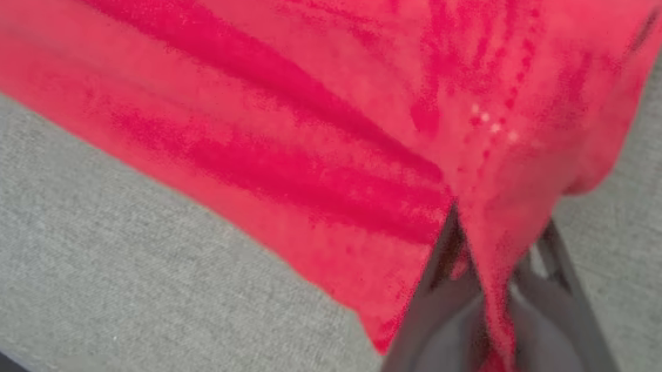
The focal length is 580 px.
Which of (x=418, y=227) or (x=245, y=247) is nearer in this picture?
(x=418, y=227)

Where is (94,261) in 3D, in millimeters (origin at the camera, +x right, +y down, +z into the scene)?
(-76, 24, 216)

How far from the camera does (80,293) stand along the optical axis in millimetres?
220

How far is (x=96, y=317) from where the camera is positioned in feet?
0.72

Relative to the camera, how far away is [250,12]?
168 millimetres

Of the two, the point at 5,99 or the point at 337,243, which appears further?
the point at 5,99

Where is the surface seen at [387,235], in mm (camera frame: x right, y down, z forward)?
(15, 13, 160)

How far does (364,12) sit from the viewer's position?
0.488 feet

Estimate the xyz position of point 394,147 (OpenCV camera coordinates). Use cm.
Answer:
(1.7, -1.1, 15.3)

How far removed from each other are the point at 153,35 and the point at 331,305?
96 mm

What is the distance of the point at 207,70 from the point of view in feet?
0.59

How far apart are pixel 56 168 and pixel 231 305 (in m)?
0.08

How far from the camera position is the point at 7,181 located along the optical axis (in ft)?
0.76

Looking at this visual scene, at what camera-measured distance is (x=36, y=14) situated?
0.20 meters

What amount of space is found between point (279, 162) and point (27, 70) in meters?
0.10

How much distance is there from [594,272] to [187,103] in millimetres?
128

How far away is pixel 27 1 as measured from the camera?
206 millimetres

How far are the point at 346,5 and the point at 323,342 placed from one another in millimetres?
98

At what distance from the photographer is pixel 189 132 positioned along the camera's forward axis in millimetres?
186

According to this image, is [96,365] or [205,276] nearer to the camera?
[205,276]

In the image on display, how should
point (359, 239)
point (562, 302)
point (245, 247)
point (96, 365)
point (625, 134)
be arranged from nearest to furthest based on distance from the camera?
point (562, 302) < point (625, 134) < point (359, 239) < point (245, 247) < point (96, 365)

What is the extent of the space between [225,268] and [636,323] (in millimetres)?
124

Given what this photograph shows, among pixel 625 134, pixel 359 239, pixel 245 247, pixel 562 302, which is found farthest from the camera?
pixel 245 247
